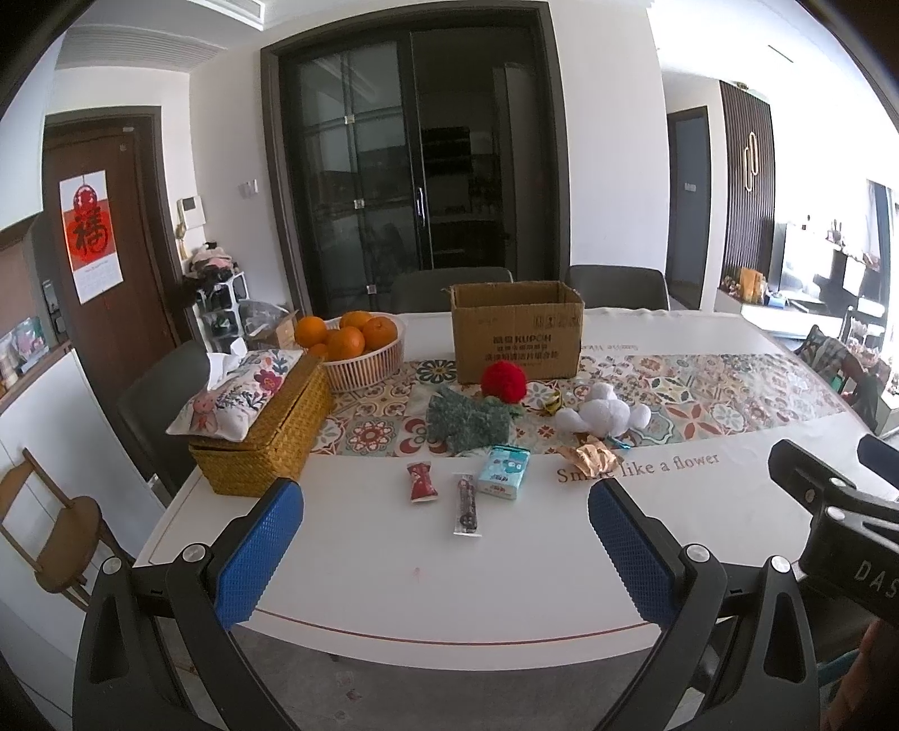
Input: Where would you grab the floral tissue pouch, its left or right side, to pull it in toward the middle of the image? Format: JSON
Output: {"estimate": "right"}
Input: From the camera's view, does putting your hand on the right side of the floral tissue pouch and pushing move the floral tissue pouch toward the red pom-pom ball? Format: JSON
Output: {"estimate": "no"}
